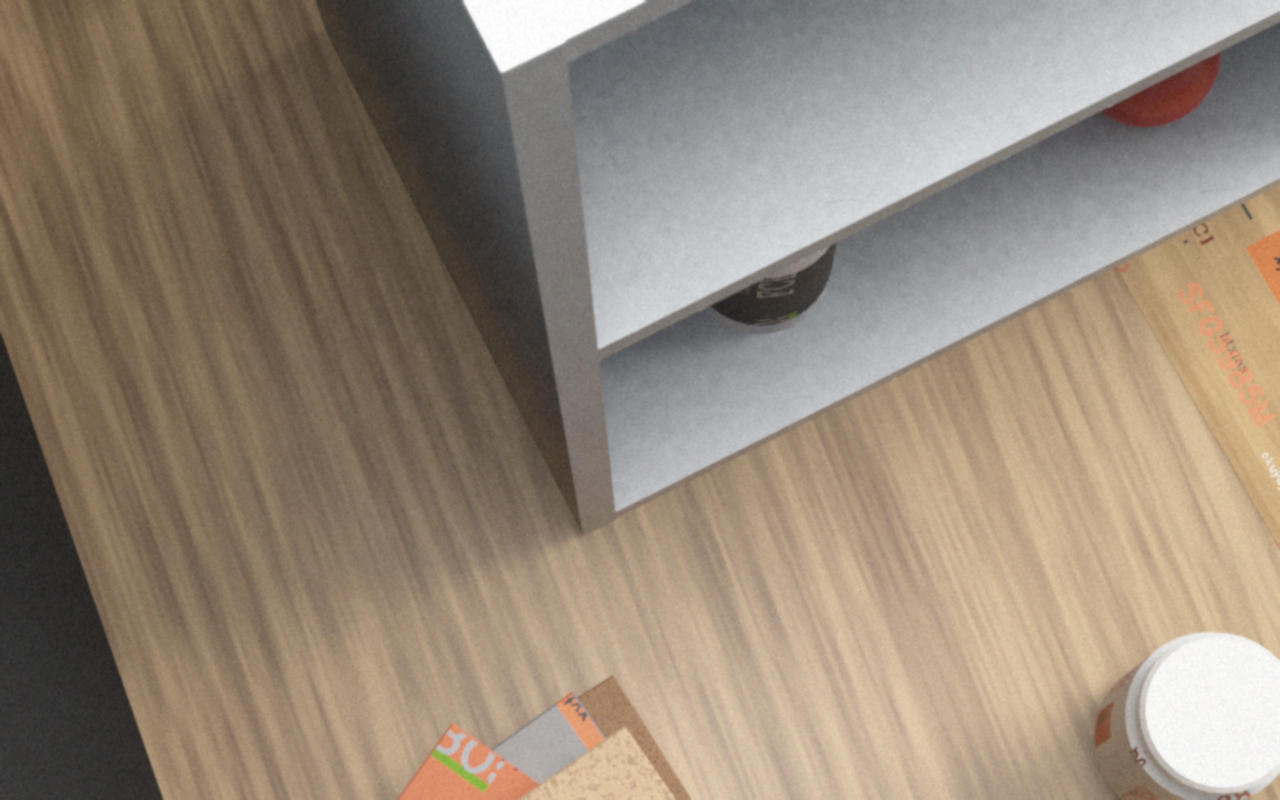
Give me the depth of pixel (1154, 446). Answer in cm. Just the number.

123.0

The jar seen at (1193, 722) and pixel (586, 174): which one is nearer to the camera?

pixel (586, 174)

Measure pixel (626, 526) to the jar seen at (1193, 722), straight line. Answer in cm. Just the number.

25.4

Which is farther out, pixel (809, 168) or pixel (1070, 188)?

pixel (1070, 188)

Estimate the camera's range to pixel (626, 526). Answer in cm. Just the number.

122.5

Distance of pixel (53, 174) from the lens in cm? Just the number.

125.9

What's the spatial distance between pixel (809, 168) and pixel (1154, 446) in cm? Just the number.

34.8

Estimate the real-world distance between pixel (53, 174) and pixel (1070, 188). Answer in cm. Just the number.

42.5

